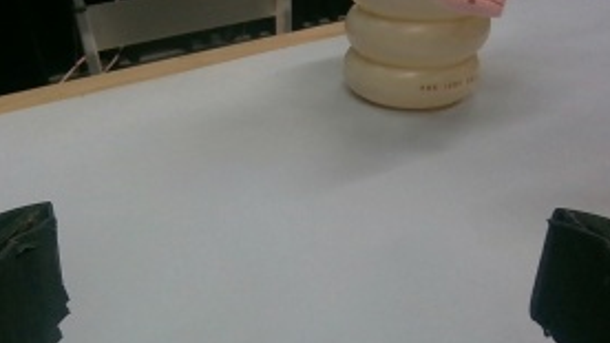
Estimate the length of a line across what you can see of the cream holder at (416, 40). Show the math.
Actual size ≈ 9.7 cm
Edges: (345, 25), (489, 25)
Apparent size = 489 - 345 = 144 px
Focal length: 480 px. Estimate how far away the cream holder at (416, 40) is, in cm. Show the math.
Distance from the camera = focal length · actual size / apparent size = 480 · 9.7 / 144 = 32.3 cm
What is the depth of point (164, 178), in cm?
29.7
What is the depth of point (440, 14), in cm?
30.7
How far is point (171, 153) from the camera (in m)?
0.321
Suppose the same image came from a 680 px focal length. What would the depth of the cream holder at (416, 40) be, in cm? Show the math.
Distance from the camera = focal length · actual size / apparent size = 680 · 9.7 / 144 = 45.8 cm
